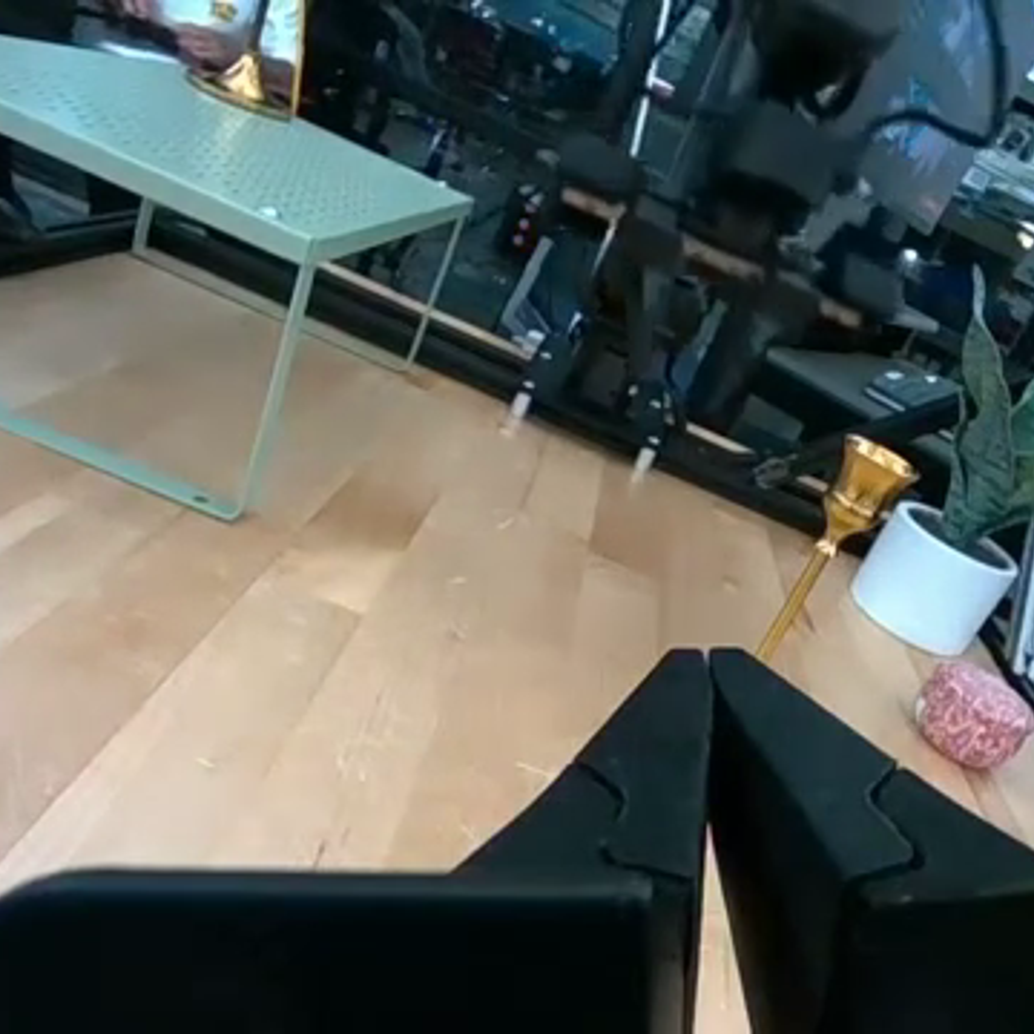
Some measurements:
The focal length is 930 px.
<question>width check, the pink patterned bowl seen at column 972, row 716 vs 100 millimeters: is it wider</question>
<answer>nope</answer>
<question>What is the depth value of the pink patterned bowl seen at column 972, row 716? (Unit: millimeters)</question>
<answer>about 518 millimeters</answer>
